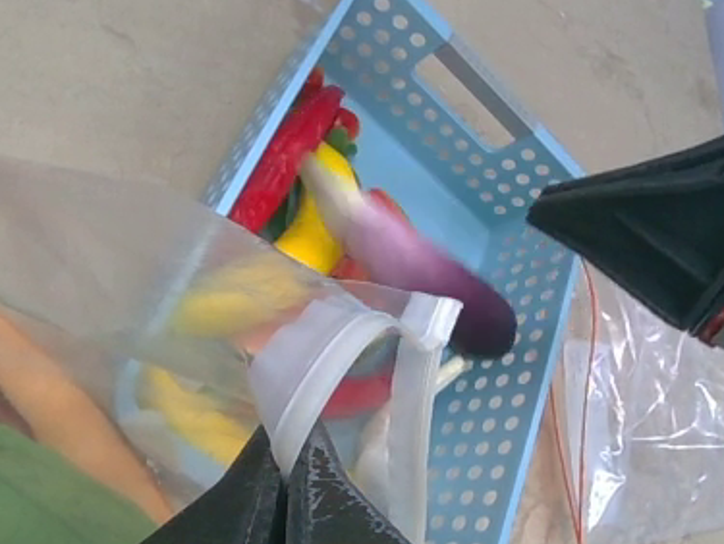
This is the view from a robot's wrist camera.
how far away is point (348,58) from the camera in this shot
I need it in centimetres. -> 46.4 centimetres
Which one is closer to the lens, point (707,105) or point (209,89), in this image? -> point (209,89)
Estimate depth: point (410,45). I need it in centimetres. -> 44.5 centimetres
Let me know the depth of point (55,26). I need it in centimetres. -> 37.6 centimetres
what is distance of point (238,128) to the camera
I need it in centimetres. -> 43.3 centimetres
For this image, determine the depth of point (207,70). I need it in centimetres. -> 43.0 centimetres
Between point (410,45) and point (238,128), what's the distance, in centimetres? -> 11.1 centimetres
